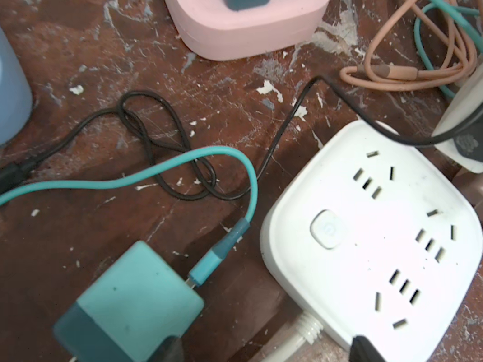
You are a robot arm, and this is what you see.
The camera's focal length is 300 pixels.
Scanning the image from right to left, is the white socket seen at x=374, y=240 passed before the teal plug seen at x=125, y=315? yes
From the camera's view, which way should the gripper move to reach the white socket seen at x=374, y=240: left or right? right
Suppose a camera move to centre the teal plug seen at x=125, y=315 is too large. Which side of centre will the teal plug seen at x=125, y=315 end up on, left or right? right
